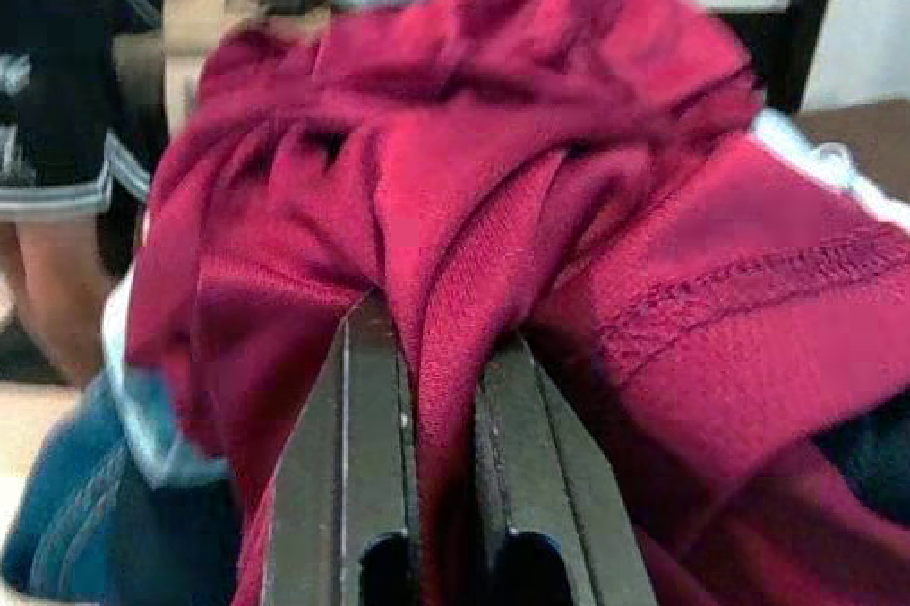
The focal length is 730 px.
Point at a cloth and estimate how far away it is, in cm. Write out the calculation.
Position in the image: (9, 129)
Edge pixels: (3, 219), (6, 54)
Size in pixels = √((6 - 3)² + (219 - 54)²) = 165 px
True size ≈ 20.3 cm
Depth = focal length · true size / size in pixels = 730 · 20.3 / 165 = 89.8 cm
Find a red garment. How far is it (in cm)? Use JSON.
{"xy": [515, 151], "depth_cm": 10.3}
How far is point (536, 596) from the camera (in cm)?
6.6
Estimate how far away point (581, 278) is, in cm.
9.6
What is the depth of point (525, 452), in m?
0.07
